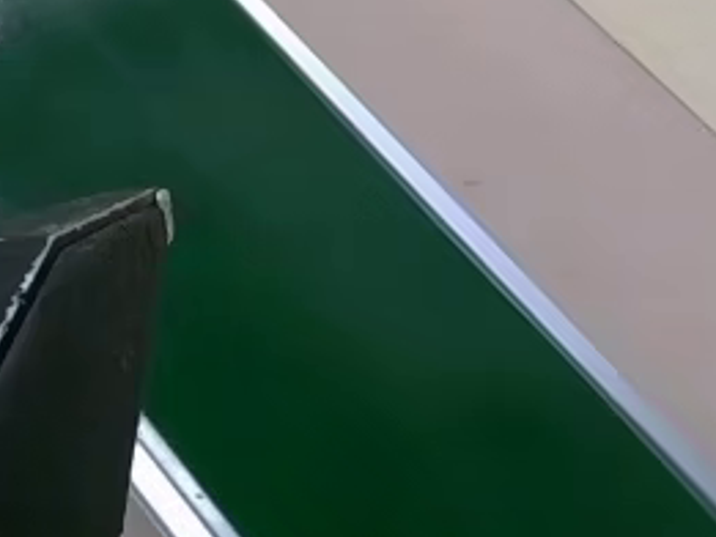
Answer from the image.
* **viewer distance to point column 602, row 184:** 34.2 centimetres
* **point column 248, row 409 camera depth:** 21.2 centimetres
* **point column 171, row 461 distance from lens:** 20.6 centimetres
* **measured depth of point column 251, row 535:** 20.1 centimetres
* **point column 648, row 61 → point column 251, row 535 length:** 23.6 centimetres
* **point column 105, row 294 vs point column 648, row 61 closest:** point column 105, row 294
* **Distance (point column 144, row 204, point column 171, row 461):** 11.4 centimetres
